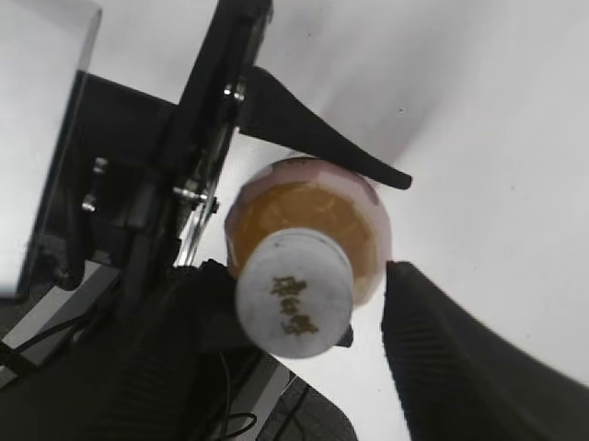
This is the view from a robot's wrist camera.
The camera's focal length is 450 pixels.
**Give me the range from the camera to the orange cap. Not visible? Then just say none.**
none

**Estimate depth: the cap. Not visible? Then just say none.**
It's about 0.11 metres away.

